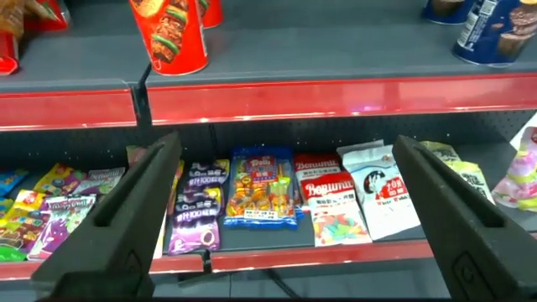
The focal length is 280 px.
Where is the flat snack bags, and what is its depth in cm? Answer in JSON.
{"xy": [261, 189], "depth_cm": 66.9}
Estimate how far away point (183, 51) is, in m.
0.292
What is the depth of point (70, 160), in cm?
78.2
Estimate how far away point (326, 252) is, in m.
0.604
